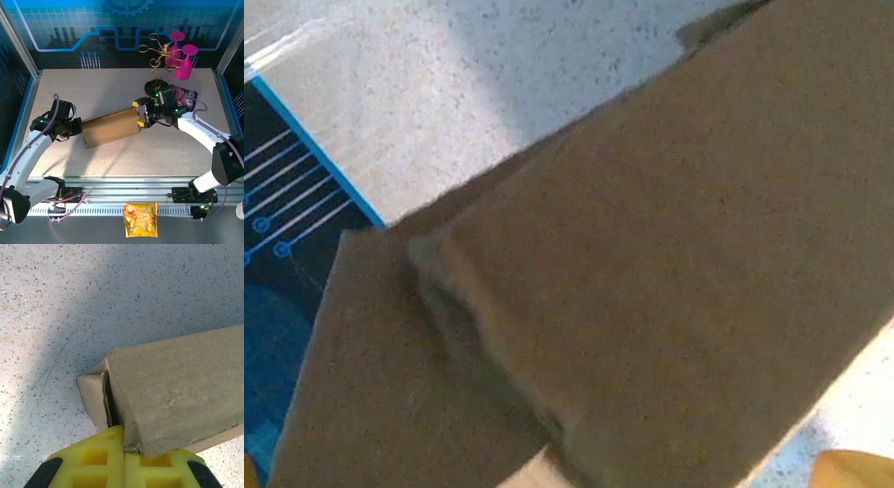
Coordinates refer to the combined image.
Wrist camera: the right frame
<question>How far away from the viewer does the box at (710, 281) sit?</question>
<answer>0.095 m.</answer>
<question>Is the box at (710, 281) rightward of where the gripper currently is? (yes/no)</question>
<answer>Yes.</answer>
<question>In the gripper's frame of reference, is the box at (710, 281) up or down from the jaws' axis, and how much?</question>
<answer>0.025 m up.</answer>
